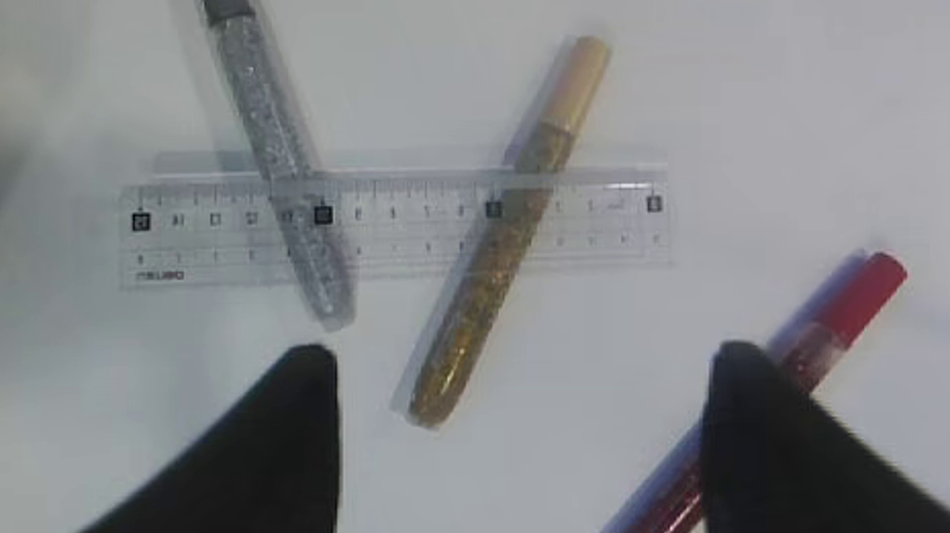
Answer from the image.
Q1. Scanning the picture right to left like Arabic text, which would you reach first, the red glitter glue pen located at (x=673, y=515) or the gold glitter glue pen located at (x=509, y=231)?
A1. The red glitter glue pen.

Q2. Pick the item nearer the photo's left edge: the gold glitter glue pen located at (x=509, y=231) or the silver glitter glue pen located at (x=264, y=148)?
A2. The silver glitter glue pen.

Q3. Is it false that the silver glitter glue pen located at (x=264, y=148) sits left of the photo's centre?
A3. No.

